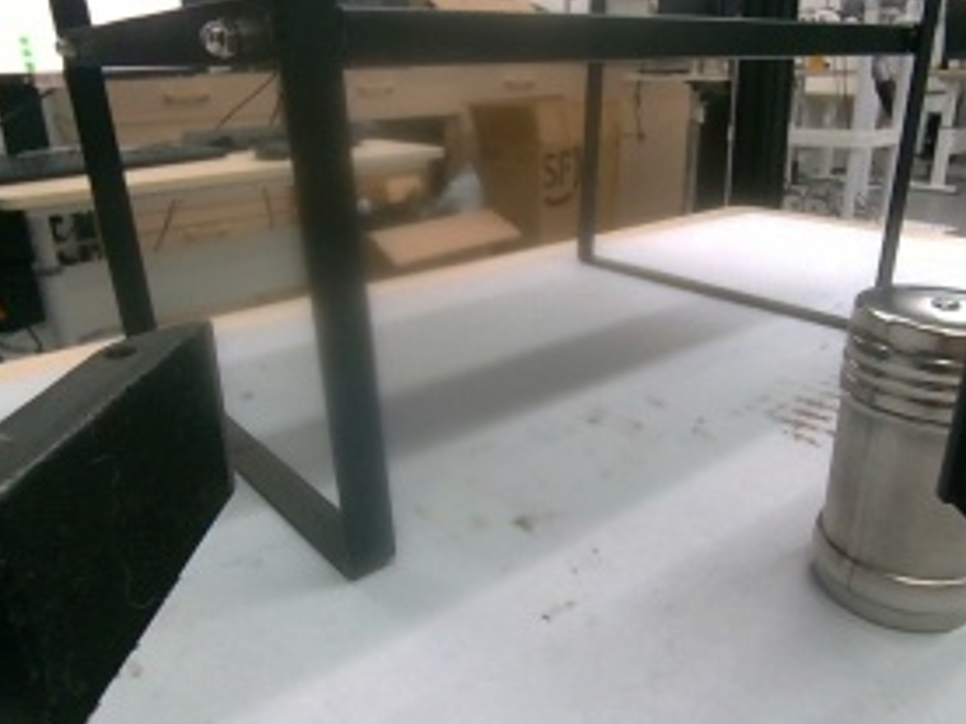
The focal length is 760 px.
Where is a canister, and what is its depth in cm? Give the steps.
Position in the image: (901, 554)
Edge pixels: (883, 625), (952, 293)
Size in pixels = √((952 - 883)² + (625 - 293)²) = 339 px
Physical size ≈ 8.4 cm
Distance from the camera = focal length × physical size / size in pixels = 760 × 8.4 / 339 = 18.8 cm
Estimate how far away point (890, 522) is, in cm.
18.1
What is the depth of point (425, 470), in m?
0.269
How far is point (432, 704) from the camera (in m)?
0.170
